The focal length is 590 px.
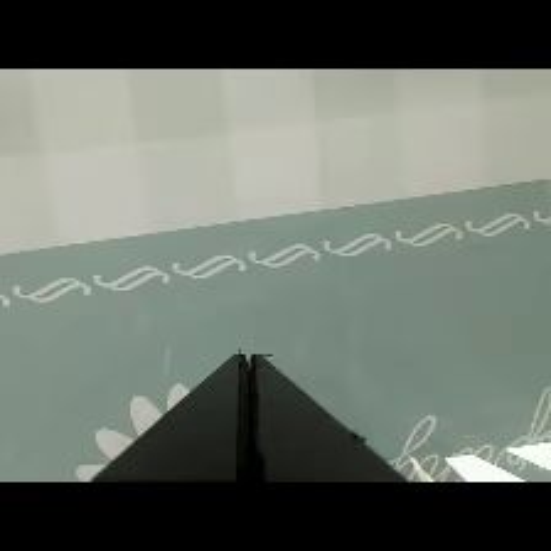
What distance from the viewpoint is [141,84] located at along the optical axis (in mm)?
246

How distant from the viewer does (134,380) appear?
0.269 metres

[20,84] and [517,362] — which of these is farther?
[517,362]

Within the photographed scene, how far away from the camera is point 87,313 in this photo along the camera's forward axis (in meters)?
0.260

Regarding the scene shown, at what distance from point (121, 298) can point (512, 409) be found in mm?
203

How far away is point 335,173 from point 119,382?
13.6 centimetres

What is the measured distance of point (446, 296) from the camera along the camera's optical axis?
285 mm

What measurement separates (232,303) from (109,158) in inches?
3.26

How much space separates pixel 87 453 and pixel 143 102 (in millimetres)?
159

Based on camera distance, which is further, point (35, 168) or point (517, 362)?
point (517, 362)

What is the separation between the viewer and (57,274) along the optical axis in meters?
0.255

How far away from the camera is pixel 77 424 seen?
26.8cm

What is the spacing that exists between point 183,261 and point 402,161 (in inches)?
4.30

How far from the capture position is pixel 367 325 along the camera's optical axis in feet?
0.923

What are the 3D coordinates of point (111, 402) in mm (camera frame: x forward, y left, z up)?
(269, 66, -53)

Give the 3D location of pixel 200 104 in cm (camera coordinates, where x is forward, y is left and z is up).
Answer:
(25.1, 2.4, 7.7)

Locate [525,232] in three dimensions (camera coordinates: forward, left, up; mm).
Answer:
(285, -129, 25)

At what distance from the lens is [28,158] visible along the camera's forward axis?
0.244 meters

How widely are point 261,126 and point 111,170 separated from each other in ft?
0.220

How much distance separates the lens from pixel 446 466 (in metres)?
0.302
